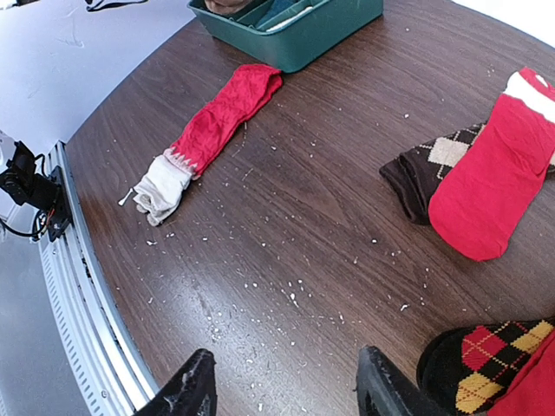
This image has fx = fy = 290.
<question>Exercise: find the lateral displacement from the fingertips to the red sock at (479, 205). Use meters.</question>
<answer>Right 0.175 m.</answer>
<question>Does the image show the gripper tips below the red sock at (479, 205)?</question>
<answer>Yes.</answer>
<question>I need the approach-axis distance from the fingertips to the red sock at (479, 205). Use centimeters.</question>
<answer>14.2 cm.</answer>
